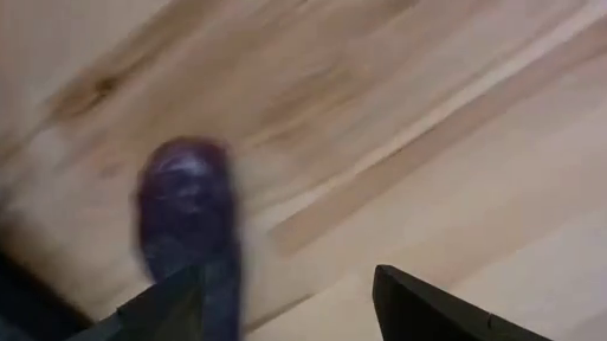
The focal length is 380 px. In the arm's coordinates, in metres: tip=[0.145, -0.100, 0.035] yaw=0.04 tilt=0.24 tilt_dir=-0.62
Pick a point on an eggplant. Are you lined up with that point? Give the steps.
Eggplant: pixel (187, 203)
Where the gripper would land: (260, 196)
Offset right in the image ≈ -0.030 m
Offset up in the image ≈ 0.002 m
Image right, in the arm's axes = (cos(yaw), sin(yaw)) = (cos(0.04), sin(0.04)) = (0.999, 0.040)
Image up, in the arm's axes = (-sin(yaw), cos(yaw)) = (-0.040, 0.999)
Move = offset right × image right + offset up × image up = -0.030 × (0.999, 0.040) + 0.002 × (-0.040, 0.999) = (-0.030, 0.001) m
Goal = tip + move = (0.145, -0.100) + (-0.030, 0.001) = (0.115, -0.099) m
Length of the move = √((-0.030)² + 0.001²) = 0.030 m
Lined up (within 0.02 m)? 0.030 ≥ 0.02, so no
